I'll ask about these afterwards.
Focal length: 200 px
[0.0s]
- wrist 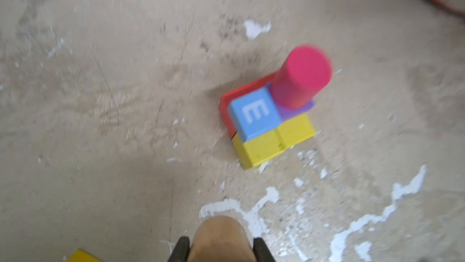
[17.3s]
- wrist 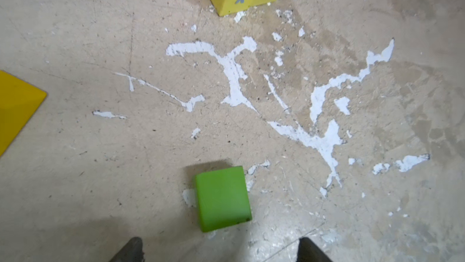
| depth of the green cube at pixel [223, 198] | 0.112 m |
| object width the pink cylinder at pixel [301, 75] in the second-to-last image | 0.027 m |
